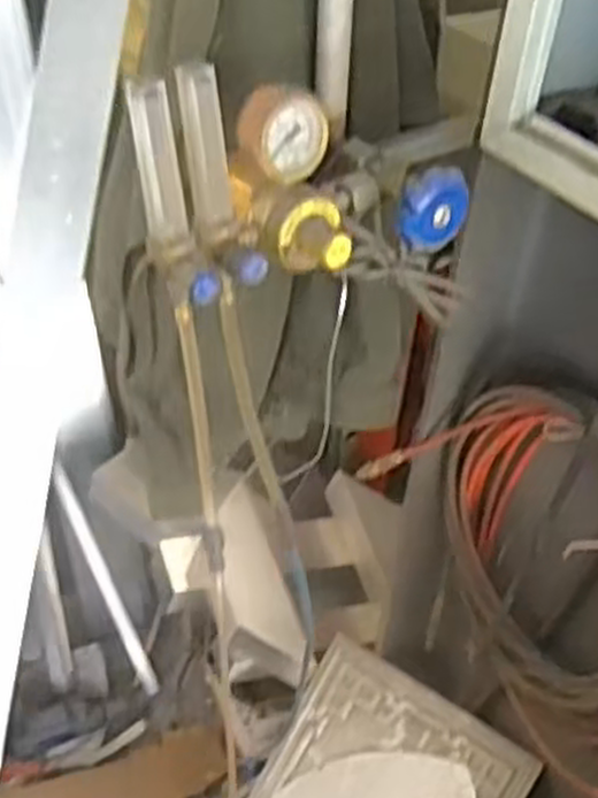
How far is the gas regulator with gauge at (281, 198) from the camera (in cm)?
62.2
